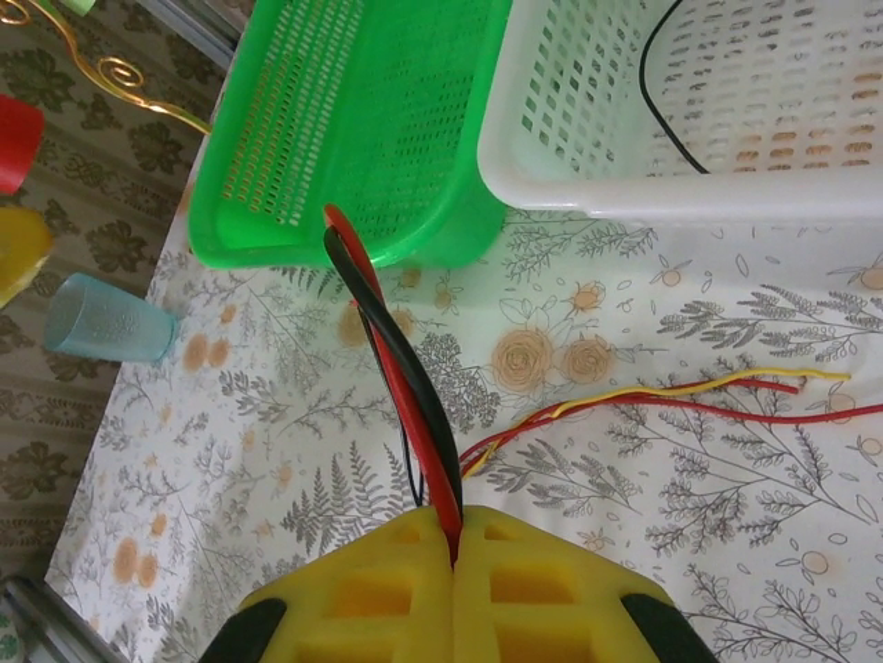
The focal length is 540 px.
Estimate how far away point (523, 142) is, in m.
0.262
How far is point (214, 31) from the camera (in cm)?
71.7
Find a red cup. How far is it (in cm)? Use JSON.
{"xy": [22, 123], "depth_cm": 45.5}
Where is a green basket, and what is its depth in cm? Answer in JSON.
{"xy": [353, 102], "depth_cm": 49.9}
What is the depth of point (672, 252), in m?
0.299
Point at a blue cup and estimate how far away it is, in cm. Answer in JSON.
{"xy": [97, 321], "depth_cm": 49.4}
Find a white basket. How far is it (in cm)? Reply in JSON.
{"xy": [767, 86], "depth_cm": 29.0}
